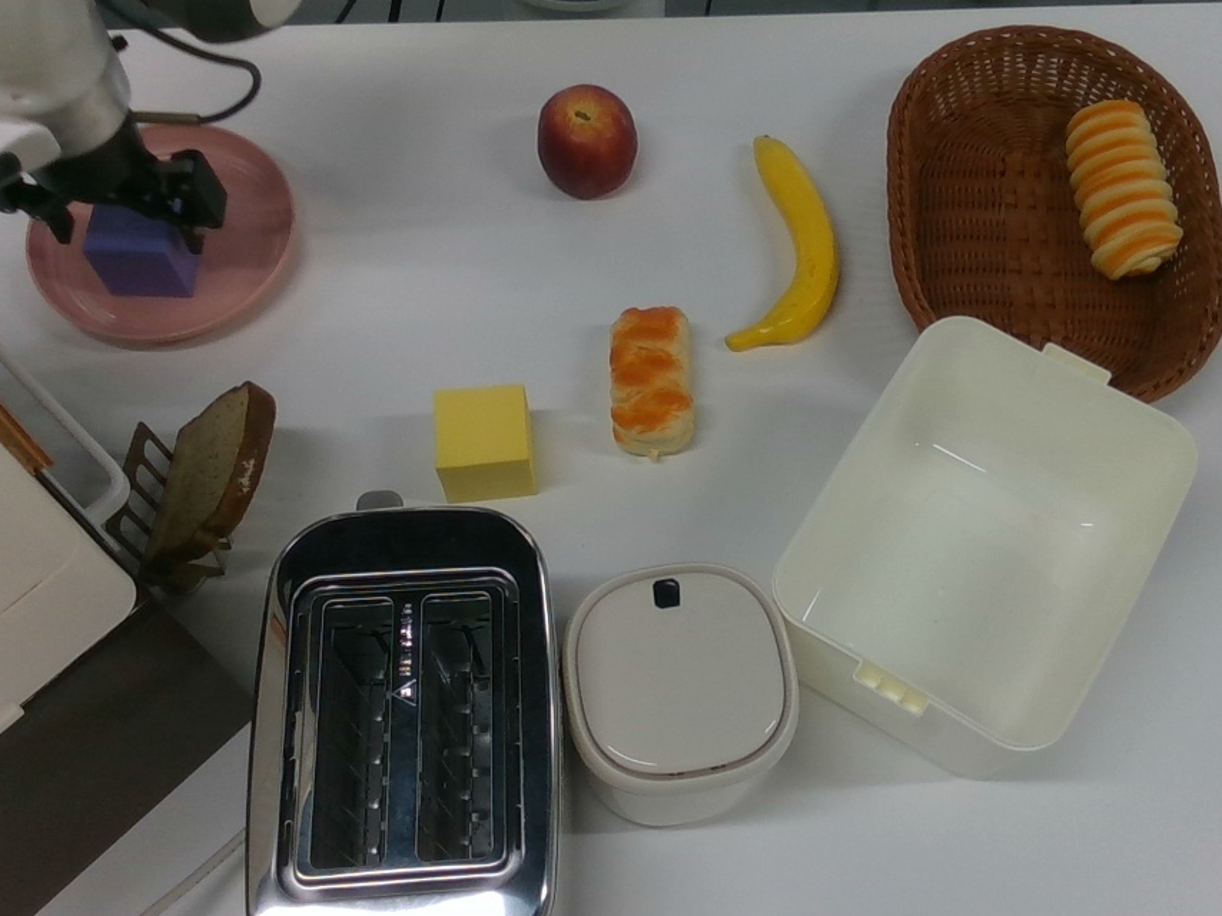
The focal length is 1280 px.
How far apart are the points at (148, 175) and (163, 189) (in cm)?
3.8
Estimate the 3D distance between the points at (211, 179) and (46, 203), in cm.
11.0
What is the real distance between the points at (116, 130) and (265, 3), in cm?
15.8
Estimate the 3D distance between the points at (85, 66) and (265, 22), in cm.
10.8
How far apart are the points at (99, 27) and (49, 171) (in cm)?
10.7
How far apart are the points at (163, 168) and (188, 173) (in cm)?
1.8
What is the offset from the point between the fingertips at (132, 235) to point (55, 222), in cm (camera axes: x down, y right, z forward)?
-0.2, -4.0, -3.3
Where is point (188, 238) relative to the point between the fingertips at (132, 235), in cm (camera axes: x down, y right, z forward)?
0.6, 4.8, -2.0
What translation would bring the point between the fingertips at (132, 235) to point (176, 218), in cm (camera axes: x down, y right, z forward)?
-0.2, 5.1, -4.8
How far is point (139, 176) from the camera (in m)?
0.84
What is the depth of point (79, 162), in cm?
78.0
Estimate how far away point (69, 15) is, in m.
0.68
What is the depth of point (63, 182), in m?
0.80
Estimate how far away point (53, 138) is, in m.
0.74
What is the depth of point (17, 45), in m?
0.67
